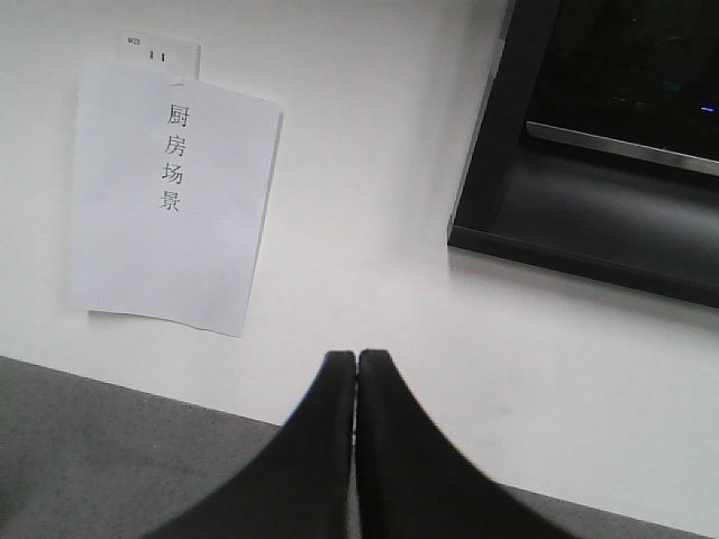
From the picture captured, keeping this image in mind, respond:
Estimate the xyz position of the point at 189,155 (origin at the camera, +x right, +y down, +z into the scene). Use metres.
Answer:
(-0.186, -0.104, 0.611)

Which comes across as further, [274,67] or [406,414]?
[274,67]

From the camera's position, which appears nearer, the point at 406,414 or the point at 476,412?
the point at 406,414

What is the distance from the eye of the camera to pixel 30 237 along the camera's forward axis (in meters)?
0.678

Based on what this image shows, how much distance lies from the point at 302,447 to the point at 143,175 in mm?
598

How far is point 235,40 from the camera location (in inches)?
22.60

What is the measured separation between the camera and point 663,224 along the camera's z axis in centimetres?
53.9

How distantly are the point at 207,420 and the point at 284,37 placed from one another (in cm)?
46.3

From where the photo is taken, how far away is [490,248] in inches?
21.13

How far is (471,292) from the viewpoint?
0.624 m

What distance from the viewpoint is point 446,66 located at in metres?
0.558

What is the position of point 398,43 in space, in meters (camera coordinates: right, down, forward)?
(0.038, -0.206, 0.557)

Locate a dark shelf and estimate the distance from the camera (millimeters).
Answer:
(595,147), 521 millimeters

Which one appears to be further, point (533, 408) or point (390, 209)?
point (533, 408)

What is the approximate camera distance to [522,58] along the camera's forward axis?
0.490 meters

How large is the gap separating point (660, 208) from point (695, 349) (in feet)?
0.598

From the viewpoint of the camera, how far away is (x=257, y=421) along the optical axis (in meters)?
0.715

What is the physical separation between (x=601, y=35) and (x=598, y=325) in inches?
11.84
